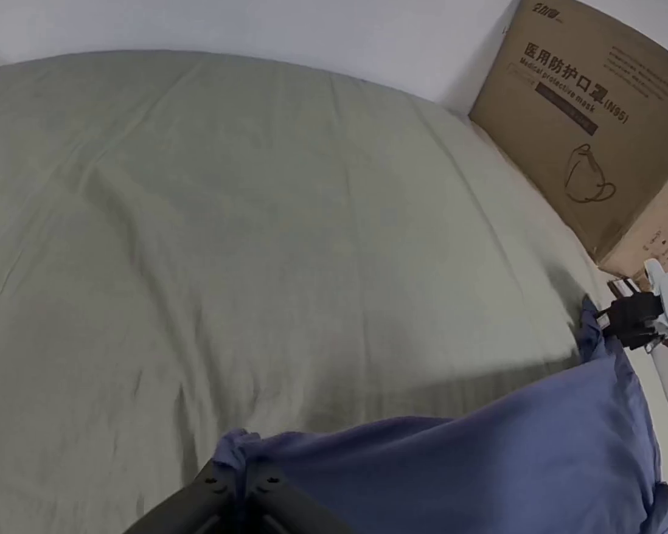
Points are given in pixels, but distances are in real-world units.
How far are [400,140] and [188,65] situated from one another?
0.420 m

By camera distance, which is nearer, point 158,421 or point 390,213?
point 158,421

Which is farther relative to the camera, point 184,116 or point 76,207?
point 184,116

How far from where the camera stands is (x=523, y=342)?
329 millimetres

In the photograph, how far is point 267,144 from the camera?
407 mm

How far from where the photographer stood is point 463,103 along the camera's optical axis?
38.20 inches

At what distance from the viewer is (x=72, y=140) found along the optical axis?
12.01 inches

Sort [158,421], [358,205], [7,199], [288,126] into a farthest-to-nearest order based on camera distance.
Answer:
[288,126] → [358,205] → [7,199] → [158,421]

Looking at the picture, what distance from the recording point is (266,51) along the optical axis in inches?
28.55

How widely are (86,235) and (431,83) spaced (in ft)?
3.168

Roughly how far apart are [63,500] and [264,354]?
5.97 inches

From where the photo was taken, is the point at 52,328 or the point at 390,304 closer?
the point at 52,328

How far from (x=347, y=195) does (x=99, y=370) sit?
0.980 ft

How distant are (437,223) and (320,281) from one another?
20.3 cm

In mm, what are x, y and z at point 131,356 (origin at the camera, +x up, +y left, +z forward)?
(-53, 121, 178)

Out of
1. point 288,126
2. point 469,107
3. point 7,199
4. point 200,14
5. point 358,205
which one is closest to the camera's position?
point 7,199

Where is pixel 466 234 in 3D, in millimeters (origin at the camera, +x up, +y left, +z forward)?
(43, -167, 423)

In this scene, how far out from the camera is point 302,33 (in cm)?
71.6

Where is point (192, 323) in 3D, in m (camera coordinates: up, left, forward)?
(-0.037, 0.091, 0.209)

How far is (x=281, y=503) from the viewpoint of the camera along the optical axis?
2.80 inches

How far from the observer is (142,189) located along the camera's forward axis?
0.920 ft

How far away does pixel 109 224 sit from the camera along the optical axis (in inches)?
9.45

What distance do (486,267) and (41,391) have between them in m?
0.435
